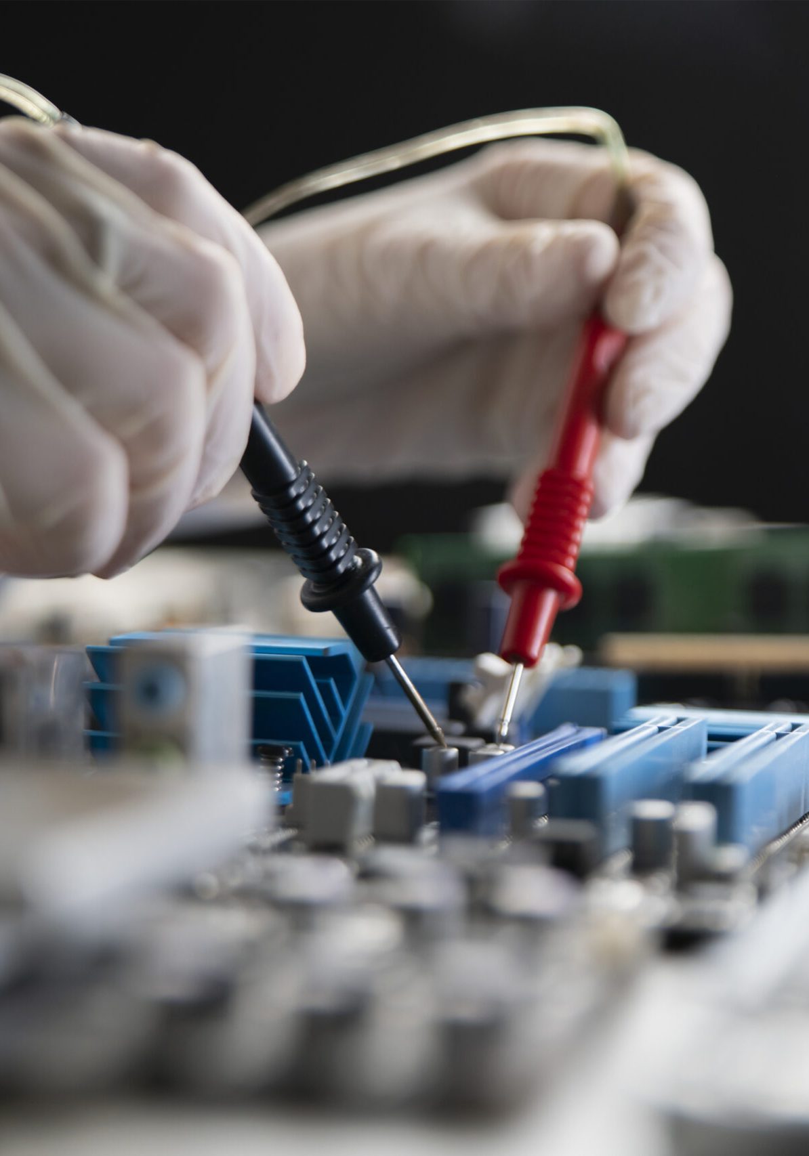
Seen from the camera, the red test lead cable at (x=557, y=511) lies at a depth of 308 millimeters.
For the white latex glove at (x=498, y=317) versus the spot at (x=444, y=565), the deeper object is the spot at (x=444, y=565).
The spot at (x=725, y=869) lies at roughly 209 millimeters from the camera.
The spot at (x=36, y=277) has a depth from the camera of 254 millimeters.
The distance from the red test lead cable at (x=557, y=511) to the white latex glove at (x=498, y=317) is 121 millimeters.
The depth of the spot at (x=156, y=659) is 207 millimeters.
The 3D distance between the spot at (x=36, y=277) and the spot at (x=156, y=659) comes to 77 millimeters.
